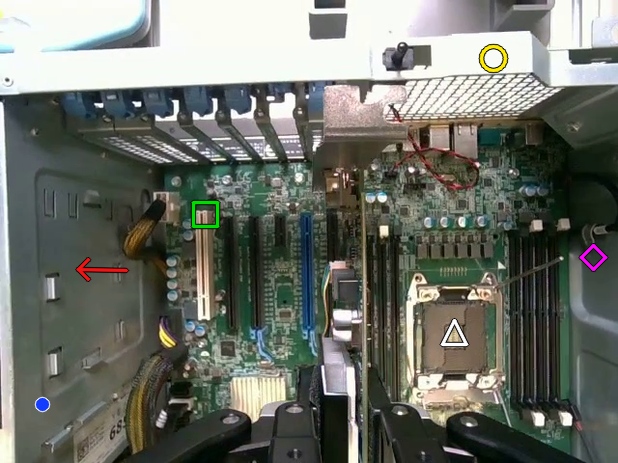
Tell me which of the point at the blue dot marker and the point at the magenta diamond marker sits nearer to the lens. point at the blue dot marker
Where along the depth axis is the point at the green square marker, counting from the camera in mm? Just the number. 296
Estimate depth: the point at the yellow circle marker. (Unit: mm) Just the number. 151
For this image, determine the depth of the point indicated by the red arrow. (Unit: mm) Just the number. 213
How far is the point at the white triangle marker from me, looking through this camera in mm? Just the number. 301
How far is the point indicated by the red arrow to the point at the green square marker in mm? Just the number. 104
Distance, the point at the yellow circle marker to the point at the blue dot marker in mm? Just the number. 257
